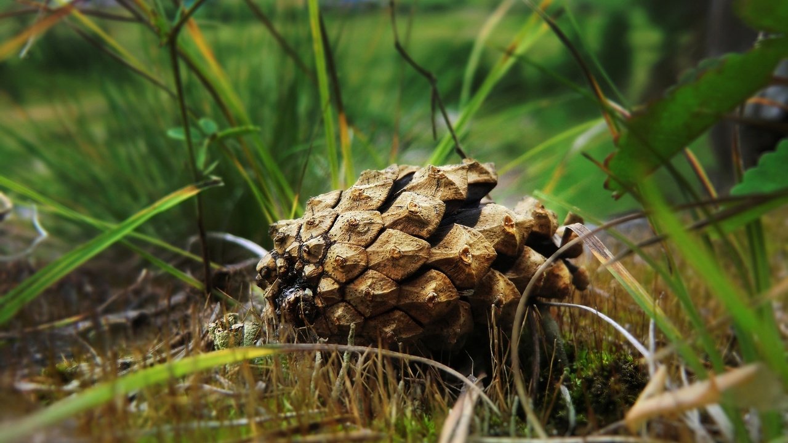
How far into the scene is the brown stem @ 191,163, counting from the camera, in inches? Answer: Its depth is about 6.2 inches.
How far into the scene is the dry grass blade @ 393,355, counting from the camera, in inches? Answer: Its depth is about 4.8 inches.
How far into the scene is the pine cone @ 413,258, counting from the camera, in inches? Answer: Its depth is about 4.9 inches.
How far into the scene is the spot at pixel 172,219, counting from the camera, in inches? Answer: Its depth is about 8.9 inches.
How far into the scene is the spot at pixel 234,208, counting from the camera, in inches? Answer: Its depth is about 8.6 inches.
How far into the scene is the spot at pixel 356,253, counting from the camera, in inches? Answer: Its depth is about 4.9 inches.
